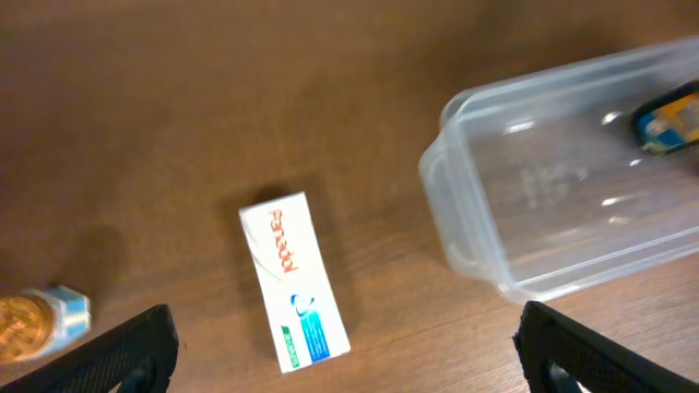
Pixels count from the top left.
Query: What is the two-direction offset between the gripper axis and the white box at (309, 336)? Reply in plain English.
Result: To center the white box at (309, 336) on the tool axis, the gripper moves 2.8 cm left and 12.6 cm down.
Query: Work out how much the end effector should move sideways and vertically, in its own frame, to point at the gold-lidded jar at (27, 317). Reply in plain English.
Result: Move the gripper 19.5 cm left and 8.7 cm down.
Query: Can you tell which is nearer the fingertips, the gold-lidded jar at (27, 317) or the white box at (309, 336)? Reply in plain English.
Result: The closer one is the white box.
